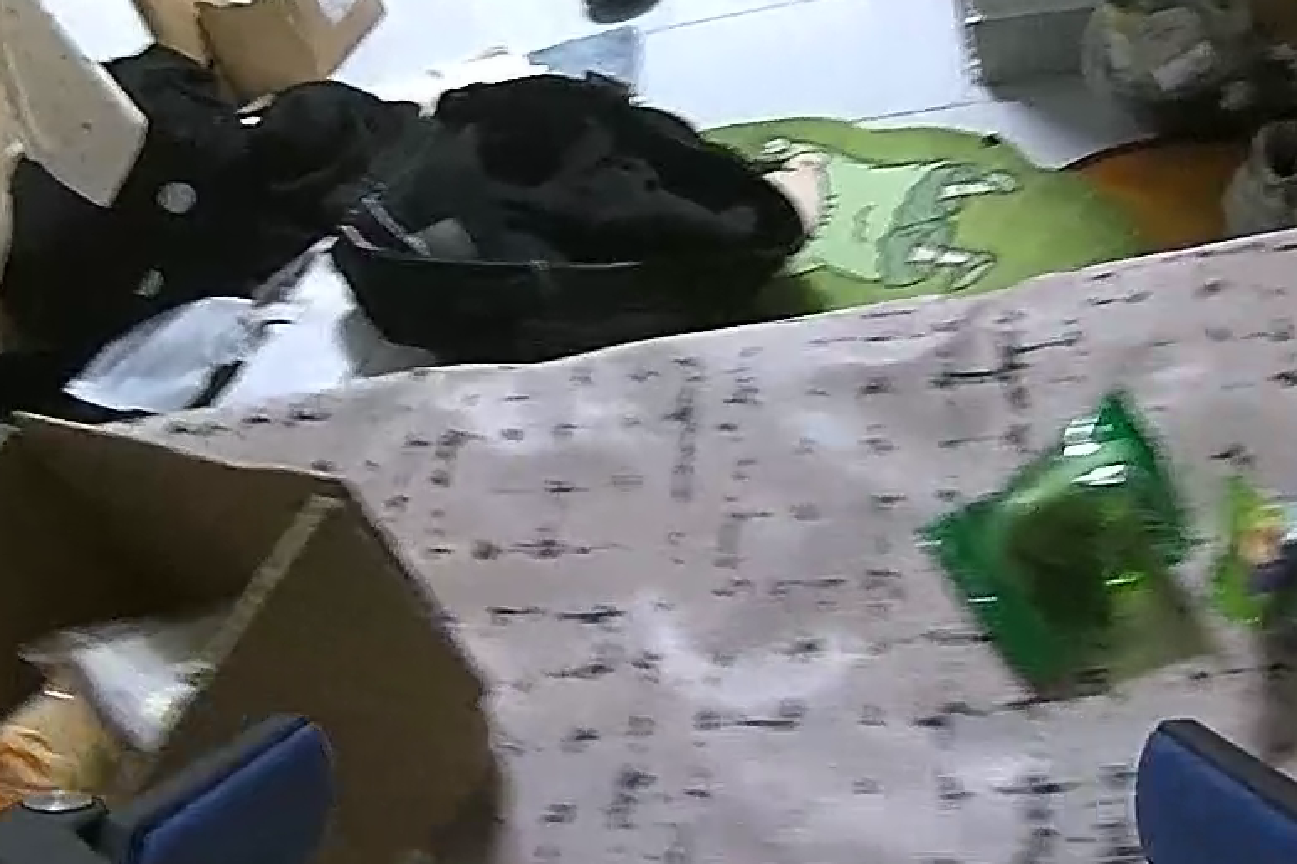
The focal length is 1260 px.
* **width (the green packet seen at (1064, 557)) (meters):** 0.059
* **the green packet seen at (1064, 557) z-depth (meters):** 0.292
